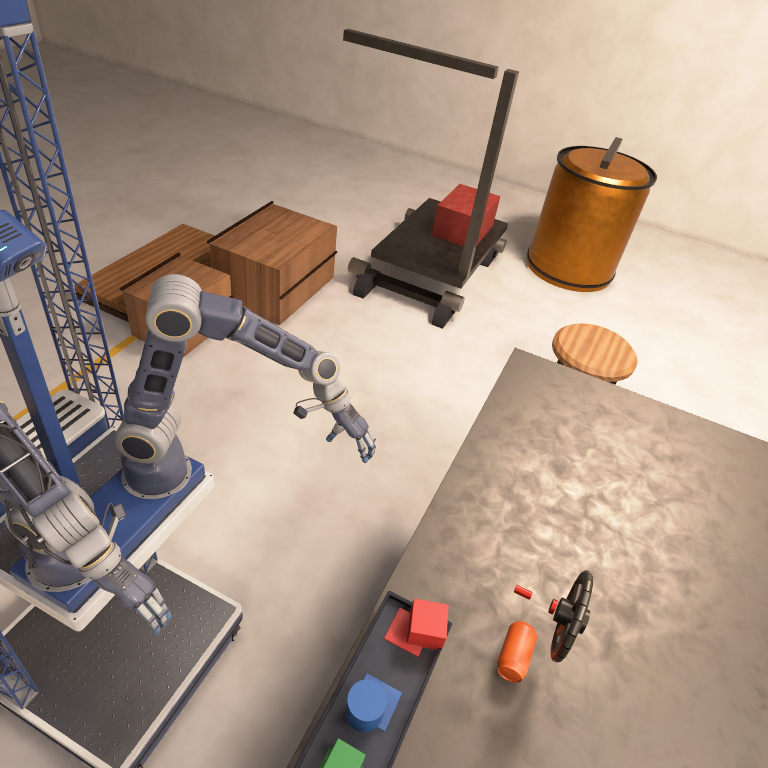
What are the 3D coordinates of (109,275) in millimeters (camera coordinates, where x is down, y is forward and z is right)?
(-649, 3628, -1643)

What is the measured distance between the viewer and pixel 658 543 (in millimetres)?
1677

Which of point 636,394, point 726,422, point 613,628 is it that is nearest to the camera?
point 613,628

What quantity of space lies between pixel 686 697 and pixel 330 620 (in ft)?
4.254

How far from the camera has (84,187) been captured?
4588mm

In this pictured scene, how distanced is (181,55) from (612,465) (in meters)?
6.499

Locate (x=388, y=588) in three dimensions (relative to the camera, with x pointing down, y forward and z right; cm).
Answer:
(49.9, 147.9, 1.1)

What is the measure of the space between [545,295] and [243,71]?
411.9 cm

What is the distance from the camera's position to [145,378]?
3.993 ft

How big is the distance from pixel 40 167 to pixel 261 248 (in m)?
2.360

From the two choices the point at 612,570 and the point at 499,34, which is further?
the point at 499,34

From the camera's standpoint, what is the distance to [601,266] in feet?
13.747

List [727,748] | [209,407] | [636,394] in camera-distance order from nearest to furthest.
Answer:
1. [727,748]
2. [636,394]
3. [209,407]

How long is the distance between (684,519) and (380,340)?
2.168 metres

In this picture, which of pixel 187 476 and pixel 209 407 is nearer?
pixel 187 476

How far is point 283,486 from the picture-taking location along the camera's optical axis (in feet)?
8.972

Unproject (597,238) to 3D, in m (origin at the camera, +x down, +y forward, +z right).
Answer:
(-0.968, 4.032, 1.420)

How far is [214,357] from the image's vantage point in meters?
3.328

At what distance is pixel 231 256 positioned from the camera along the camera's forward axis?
346.2 cm

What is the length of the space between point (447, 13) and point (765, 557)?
4933 millimetres

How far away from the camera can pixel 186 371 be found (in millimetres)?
3219

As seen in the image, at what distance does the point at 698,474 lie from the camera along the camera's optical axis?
1893 mm

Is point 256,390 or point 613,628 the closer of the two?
point 613,628
